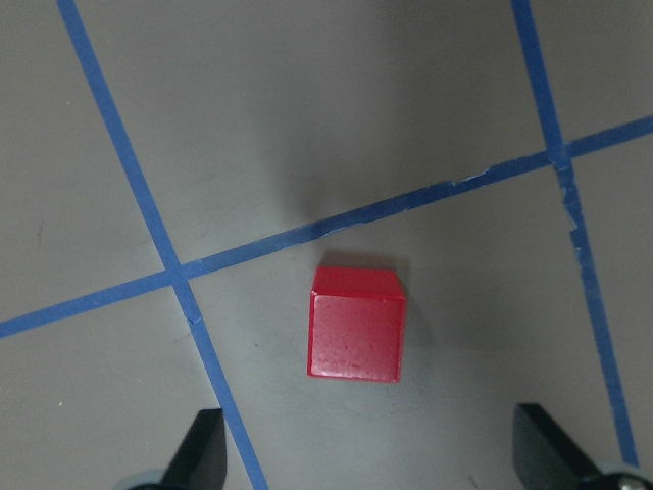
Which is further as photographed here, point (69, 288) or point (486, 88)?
point (69, 288)

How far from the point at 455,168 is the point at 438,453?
182mm

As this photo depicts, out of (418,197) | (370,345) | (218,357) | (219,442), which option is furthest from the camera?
(218,357)

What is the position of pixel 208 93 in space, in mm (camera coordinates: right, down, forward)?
(-68, -84, 262)

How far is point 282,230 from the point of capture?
0.277 meters

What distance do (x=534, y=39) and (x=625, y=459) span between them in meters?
0.266

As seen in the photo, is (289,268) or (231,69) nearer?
(231,69)

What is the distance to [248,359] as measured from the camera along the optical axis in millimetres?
295

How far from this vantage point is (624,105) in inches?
10.10

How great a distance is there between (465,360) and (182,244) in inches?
7.32

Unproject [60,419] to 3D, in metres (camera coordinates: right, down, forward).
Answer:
(-0.177, 0.114, 0.307)

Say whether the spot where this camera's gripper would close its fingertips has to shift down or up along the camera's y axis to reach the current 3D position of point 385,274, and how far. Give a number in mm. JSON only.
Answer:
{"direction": "up", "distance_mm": 41}

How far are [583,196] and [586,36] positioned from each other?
3.37 inches

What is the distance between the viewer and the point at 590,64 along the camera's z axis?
0.829ft

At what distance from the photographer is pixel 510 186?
0.877 feet

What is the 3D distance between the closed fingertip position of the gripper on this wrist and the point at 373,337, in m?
0.084

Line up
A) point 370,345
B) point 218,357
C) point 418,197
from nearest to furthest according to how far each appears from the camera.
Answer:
point 370,345
point 418,197
point 218,357

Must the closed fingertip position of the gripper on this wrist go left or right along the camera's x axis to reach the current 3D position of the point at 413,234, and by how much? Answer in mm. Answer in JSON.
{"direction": "right", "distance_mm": 36}

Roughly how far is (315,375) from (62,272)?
16.7 cm

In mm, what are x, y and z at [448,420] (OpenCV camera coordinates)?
(74, 112, 299)

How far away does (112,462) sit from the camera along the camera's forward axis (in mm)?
313

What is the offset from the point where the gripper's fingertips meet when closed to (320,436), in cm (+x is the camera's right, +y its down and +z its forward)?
(-1.8, 6.6, 14.4)

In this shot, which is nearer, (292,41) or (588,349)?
(292,41)

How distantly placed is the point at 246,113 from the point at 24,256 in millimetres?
161

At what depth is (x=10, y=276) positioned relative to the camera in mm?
287

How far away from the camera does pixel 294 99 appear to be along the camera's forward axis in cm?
26.1

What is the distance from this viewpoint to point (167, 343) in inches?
11.57
